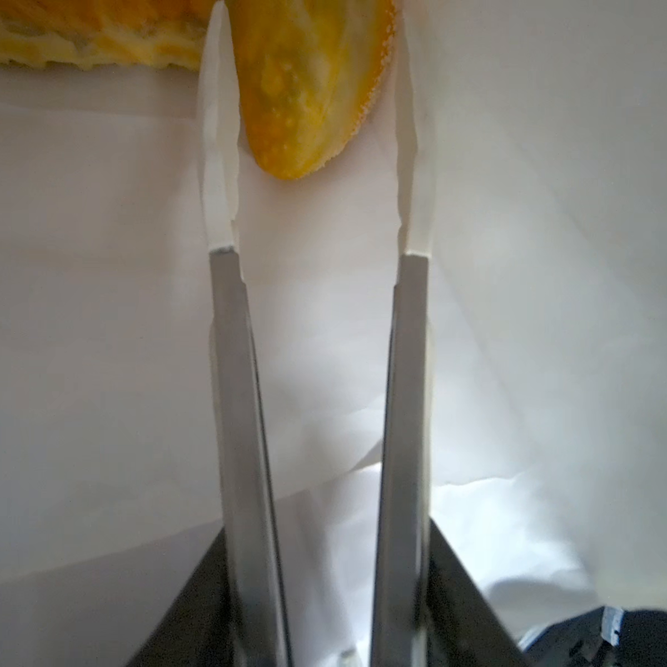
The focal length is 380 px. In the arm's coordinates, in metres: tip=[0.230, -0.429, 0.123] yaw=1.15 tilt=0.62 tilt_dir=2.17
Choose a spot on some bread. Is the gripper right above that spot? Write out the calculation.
Bread: at (311, 49)
Where the gripper would land: (244, 444)
Error right in the picture ≈ 0.010 m
Error up in the picture ≈ 0.146 m
Picture right, in the arm's axes = (cos(yaw), sin(yaw)) = (cos(1.15), sin(1.15)) = (0.408, 0.913)
Picture up, in the arm's axes = (-sin(yaw), cos(yaw)) = (-0.913, 0.408)
Move = error right × picture right + error up × picture up = 0.010 × (0.408, 0.913) + 0.146 × (-0.913, 0.408) = (-0.129, 0.069) m
New position = tip + move = (0.230, -0.429) + (-0.129, 0.069) = (0.101, -0.360) m
Length of the move = √((-0.129)² + 0.069²) = 0.146 m
Lined up (within 0.02 m)? 0.146 ≥ 0.02, so no
